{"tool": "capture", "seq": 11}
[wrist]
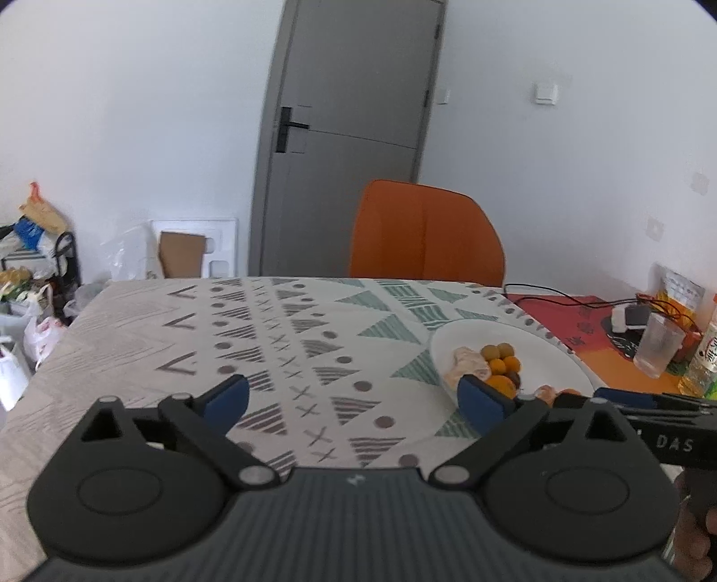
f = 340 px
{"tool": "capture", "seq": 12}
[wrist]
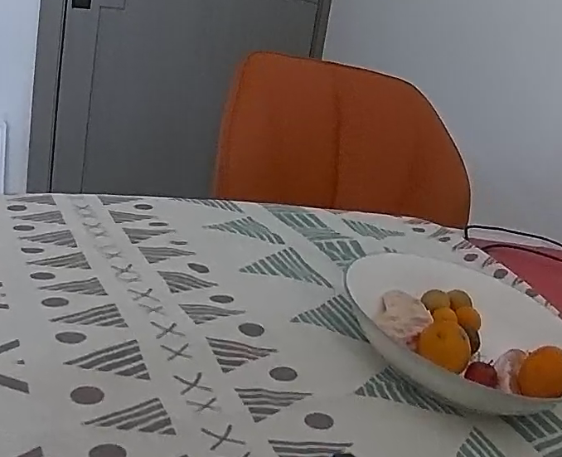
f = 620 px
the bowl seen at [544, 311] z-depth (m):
0.49
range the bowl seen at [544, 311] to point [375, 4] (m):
1.39
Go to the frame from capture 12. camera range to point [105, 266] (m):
0.45
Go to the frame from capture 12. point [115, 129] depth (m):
1.75
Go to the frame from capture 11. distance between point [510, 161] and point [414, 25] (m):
1.02
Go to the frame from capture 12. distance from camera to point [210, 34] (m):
1.77
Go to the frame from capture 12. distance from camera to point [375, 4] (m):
1.68
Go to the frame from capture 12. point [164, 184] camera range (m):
1.87
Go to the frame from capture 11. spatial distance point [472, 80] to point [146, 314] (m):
1.59
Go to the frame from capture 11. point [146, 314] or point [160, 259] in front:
point [146, 314]
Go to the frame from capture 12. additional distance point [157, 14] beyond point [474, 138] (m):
0.32
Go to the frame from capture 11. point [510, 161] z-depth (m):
1.12
